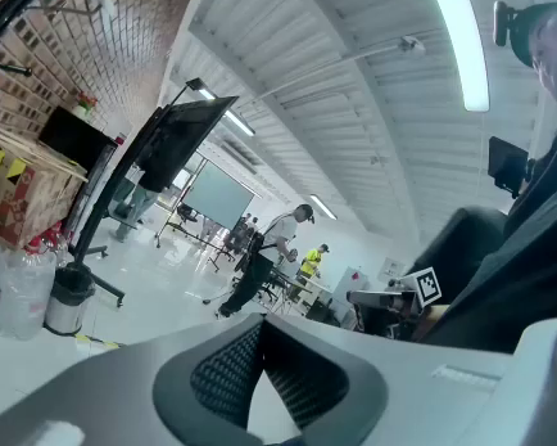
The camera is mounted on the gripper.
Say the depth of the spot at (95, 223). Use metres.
1.02

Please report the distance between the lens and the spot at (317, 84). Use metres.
2.04

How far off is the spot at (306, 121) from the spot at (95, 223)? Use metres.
2.97

